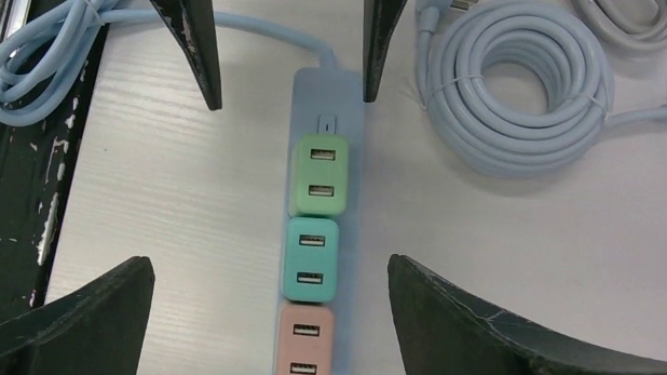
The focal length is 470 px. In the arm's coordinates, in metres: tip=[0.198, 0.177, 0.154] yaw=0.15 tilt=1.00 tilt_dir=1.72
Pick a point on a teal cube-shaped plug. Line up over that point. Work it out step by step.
Teal cube-shaped plug: pixel (311, 258)
Spot straight below the gripper: (267, 264)
Gap right in the image ≈ 0.021 m
Gap up in the image ≈ 0.003 m
Image right, in the arm's axes = (cos(yaw), sin(yaw)) = (cos(0.15), sin(0.15)) = (0.989, 0.149)
Image up, in the arm's axes = (-sin(yaw), cos(yaw)) = (-0.149, 0.989)
Move = gap right * image right + gap up * image up = 0.021 * (0.989, 0.149) + 0.003 * (-0.149, 0.989) = (0.020, 0.006) m
Goal = tip + move = (0.198, 0.177) + (0.020, 0.006) = (0.218, 0.183) m
Distance to move = sqrt(0.020^2 + 0.006^2) = 0.021 m
Lined up before the move (within 0.02 m)? 0.021 >= 0.02, so no
